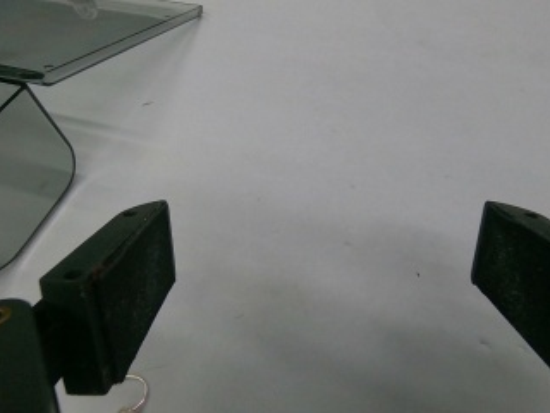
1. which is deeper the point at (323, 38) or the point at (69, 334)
point at (323, 38)
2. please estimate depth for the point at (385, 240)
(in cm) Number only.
13.5
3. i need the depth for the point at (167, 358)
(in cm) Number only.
11.9
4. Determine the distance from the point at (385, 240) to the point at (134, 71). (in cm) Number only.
15.5
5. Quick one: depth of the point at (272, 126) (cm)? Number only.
17.0
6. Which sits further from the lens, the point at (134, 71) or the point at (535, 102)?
point at (134, 71)
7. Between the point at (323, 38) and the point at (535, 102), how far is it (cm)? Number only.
11.0
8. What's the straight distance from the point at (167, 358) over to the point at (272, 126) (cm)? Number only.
10.4
